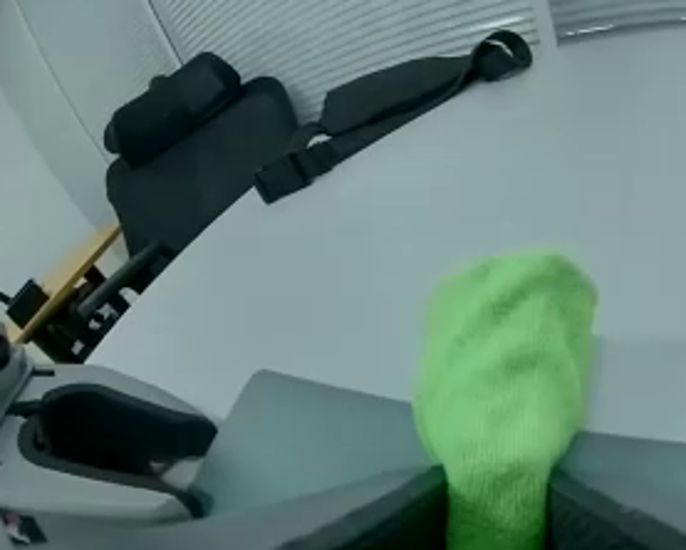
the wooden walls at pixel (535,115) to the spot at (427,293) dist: not visible
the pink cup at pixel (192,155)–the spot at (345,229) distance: not in the image
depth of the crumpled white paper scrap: can't see any crumpled white paper scrap
